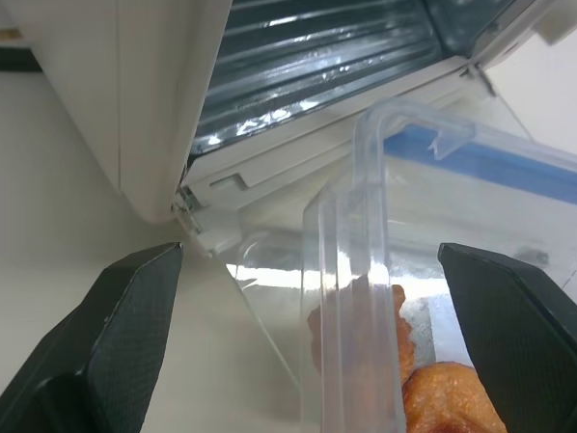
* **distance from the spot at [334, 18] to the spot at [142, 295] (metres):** 0.217
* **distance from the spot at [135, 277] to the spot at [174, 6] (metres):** 0.060
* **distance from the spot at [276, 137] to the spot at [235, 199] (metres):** 0.037
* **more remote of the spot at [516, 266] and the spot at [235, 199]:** spot at [235, 199]
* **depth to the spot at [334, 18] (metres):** 0.232
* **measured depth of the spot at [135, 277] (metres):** 0.071
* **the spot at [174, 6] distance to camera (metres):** 0.085
